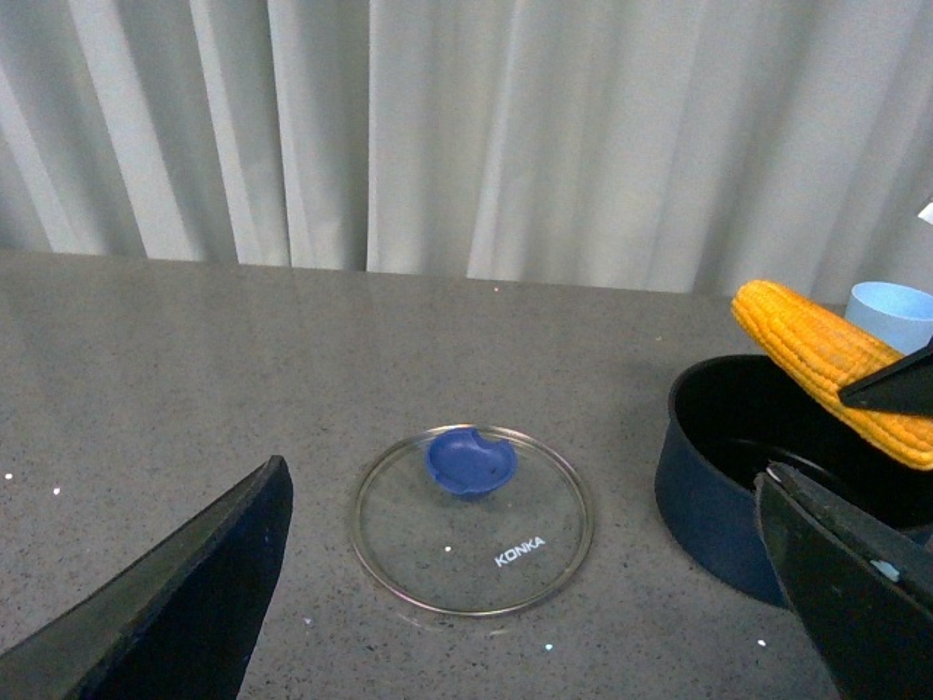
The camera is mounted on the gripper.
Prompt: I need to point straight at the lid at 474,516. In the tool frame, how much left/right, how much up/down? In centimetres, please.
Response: Left: 0.2 centimetres / down: 23.0 centimetres.

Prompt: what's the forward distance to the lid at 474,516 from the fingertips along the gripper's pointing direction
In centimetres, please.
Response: 22.0 centimetres.

